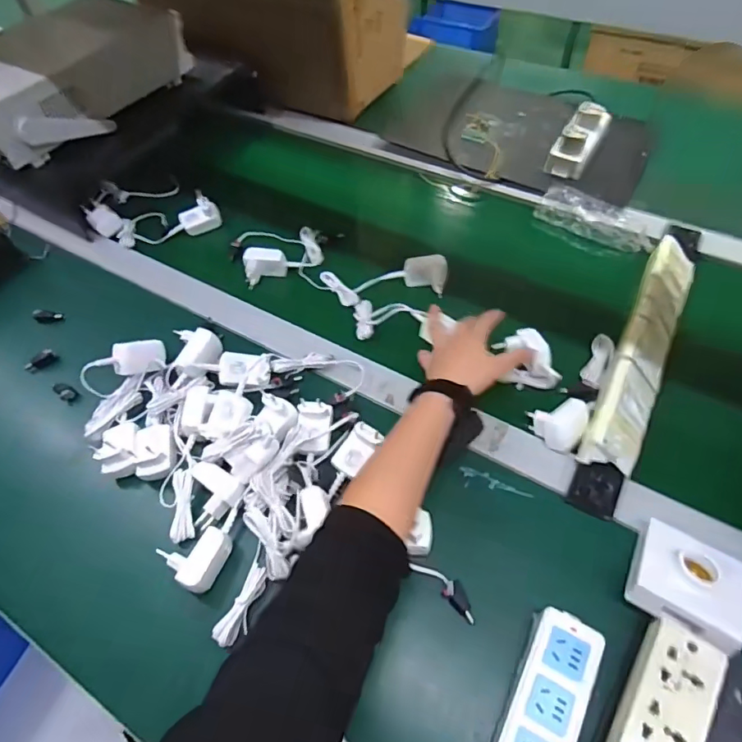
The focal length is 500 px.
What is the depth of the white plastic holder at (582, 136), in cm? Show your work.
Edge pixels: (598, 104), (557, 177)
True size ≈ 14.3 cm
Size in the image = √((598 − 557)² + (177 − 104)²) = 84 px
Distance = focal length × true size ÷ size in the image = 500 × 14.3 ÷ 84 = 85.1 cm
